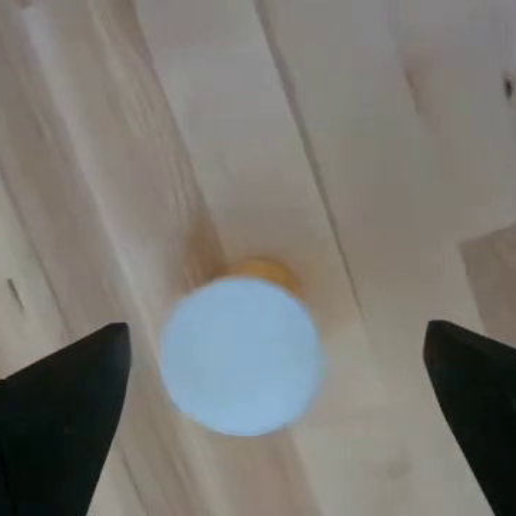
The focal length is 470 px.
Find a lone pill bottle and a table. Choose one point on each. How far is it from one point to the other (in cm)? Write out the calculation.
Lone pill bottle: at (240, 354), depth: about 12.7 cm
Table: at (423, 129), depth: about 17.5 cm
Difference across the image: about 10.3 cm
Depth difference = 17.5 - 12.7 = 4.8 cm
Distance = sqrt(difference across the image^2 + depth difference^2) = sqrt(10.3^2 + 4.8^2) = 11.4 cm
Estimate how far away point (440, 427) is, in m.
0.191
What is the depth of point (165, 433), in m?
0.205
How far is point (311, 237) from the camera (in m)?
0.185
